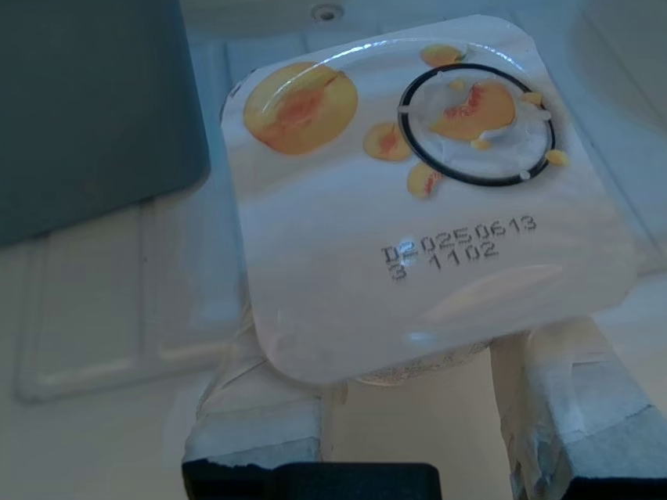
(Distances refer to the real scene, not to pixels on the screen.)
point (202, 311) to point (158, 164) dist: 5.0 cm.
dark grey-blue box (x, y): (16, 100)
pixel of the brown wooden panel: Not in this picture.
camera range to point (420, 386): 13.8 cm.
